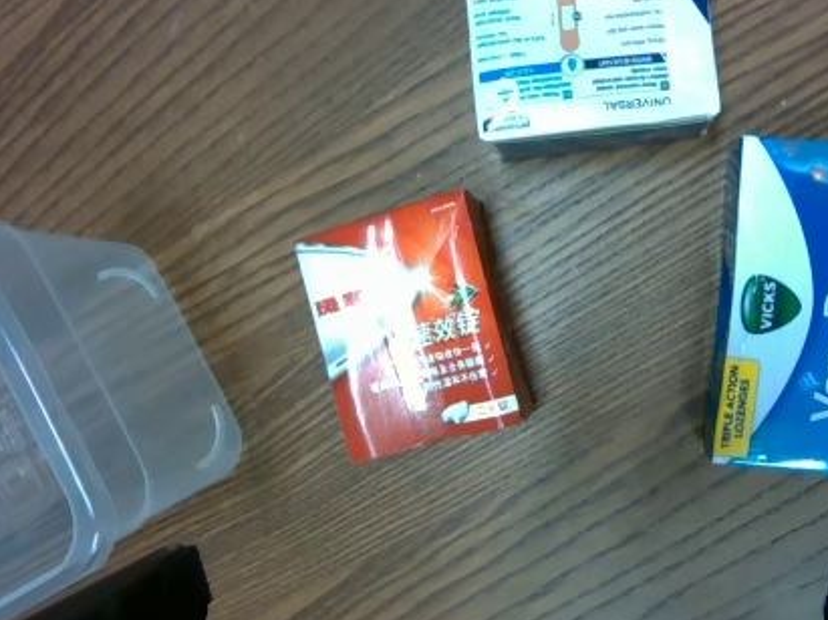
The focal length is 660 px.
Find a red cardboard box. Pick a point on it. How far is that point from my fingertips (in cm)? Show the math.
Where the fingertips would meet: pixel (506, 583), depth ≈ 9.5 cm
Red cardboard box: pixel (403, 298), depth ≈ 23.7 cm
Forward = object depth − fingertip depth = 23.7 − 9.5 = 14.2 cm
Right of the fingertips ≈ -3.7 cm
Down from the fingertips ≈ -5.1 cm
Total distance = √(forward² + right² + down²) = √(14.2² + (-3.7)² + (-5.1)²) = 15.5 cm
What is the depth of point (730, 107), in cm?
24.1
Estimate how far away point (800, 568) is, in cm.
25.2
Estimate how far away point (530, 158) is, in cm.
25.4
